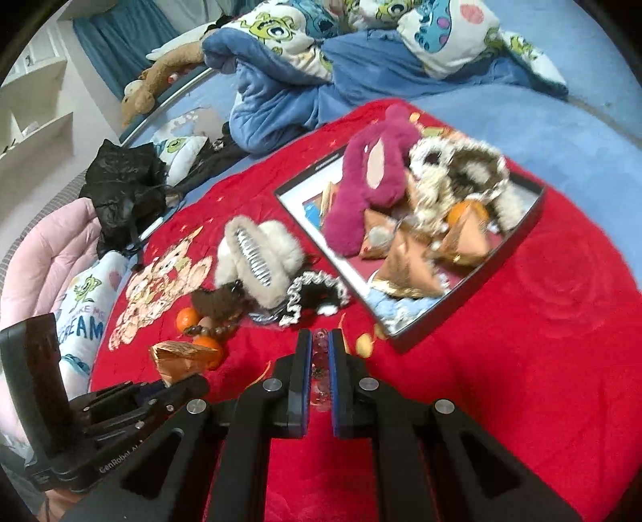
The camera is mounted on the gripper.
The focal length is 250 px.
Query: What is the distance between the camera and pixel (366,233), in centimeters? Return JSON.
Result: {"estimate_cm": 24.5}
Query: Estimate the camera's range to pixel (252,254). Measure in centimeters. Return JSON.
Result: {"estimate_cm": 25.6}
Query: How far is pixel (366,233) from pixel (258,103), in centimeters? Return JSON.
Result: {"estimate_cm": 71.6}
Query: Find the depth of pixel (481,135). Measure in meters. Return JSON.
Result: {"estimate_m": 0.317}
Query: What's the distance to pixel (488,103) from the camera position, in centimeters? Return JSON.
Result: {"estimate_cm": 38.2}
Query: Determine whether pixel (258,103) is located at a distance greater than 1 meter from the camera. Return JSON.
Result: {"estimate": false}
